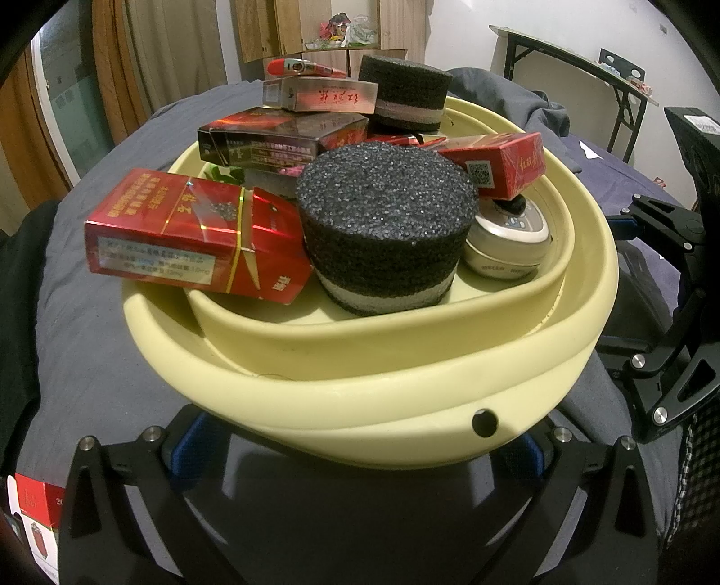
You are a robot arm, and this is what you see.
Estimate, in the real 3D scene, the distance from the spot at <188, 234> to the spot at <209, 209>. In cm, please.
1.9 cm
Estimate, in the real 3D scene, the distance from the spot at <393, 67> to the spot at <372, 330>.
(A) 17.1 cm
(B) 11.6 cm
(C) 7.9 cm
A
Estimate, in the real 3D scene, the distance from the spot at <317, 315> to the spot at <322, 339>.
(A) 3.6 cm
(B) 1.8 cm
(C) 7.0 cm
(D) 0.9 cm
A
